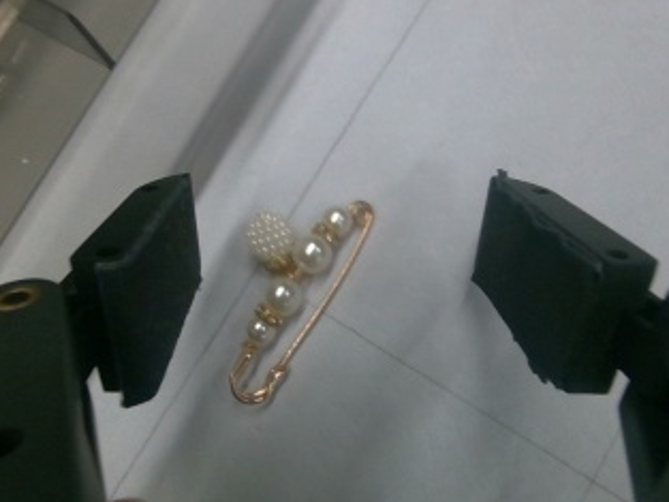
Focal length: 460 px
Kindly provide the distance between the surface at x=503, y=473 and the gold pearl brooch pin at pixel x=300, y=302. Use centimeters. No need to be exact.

6 centimeters

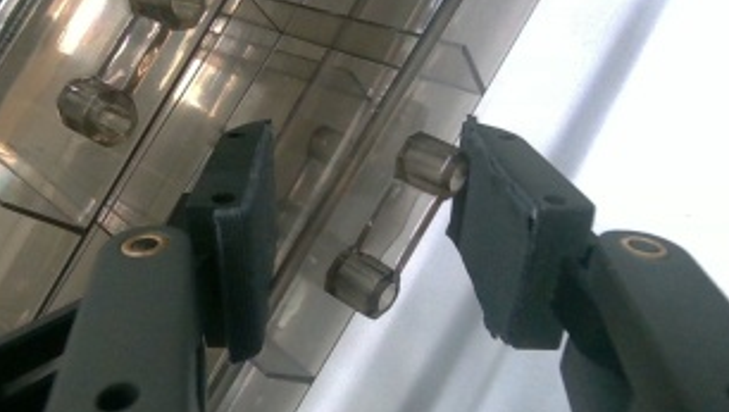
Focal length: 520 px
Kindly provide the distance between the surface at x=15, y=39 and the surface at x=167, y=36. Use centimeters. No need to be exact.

3 centimeters

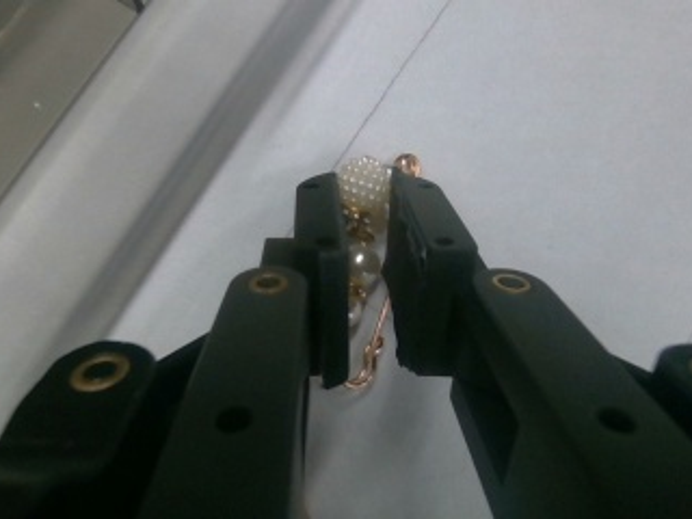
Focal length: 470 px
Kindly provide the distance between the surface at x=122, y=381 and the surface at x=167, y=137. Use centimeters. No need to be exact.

7 centimeters

